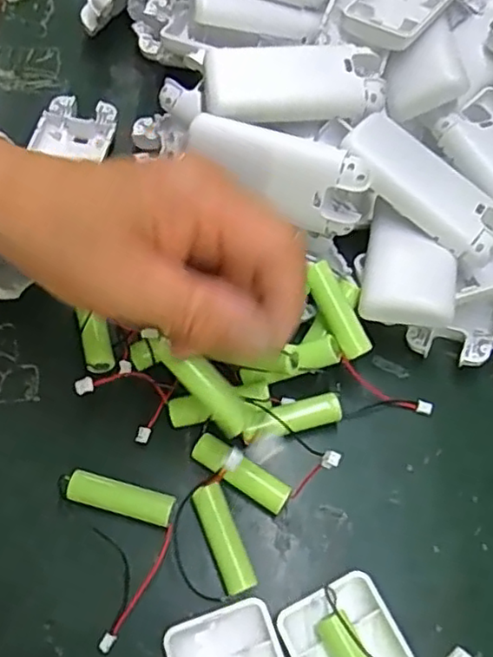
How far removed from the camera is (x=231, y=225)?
222 mm

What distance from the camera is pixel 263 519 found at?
30.2 centimetres

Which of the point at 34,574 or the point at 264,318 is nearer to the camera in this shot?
the point at 264,318

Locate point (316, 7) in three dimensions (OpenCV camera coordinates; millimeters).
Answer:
(42, -192, 386)

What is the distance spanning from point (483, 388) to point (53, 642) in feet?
0.793

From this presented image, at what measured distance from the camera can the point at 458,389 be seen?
0.336 m

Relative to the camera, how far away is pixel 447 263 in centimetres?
32.1

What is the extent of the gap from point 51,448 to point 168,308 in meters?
0.126

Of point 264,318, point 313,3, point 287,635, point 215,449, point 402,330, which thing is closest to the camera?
point 264,318

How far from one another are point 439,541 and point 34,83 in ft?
1.178

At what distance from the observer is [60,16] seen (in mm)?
437

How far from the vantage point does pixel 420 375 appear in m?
0.337

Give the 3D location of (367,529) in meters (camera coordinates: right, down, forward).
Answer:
(0.057, 0.094, 0.300)

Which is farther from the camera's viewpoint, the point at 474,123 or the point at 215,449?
the point at 474,123

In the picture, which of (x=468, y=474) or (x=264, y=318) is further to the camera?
(x=468, y=474)

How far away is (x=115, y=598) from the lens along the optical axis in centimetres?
28.4

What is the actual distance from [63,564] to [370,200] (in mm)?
245

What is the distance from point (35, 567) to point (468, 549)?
0.200m

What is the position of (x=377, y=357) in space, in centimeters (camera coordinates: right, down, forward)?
(6.9, 1.5, 33.9)

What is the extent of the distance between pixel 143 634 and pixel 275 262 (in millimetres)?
177

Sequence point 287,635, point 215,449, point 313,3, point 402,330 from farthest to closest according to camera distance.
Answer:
point 313,3, point 402,330, point 215,449, point 287,635

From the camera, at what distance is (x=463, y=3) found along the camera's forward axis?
0.423 meters

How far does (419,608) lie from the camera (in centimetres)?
28.6
